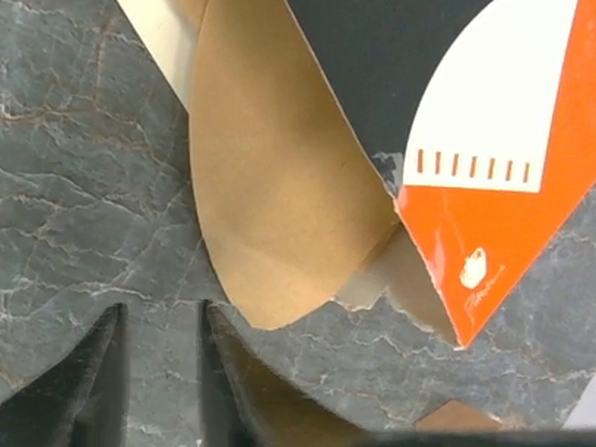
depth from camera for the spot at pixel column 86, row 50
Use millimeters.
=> ~149 mm
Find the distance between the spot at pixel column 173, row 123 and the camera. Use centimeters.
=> ~16.9 cm
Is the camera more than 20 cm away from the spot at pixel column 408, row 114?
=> no
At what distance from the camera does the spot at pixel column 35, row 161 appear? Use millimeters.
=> ~146 mm
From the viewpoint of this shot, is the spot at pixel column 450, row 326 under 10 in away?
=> yes
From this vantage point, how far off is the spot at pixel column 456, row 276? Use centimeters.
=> ~16.4 cm
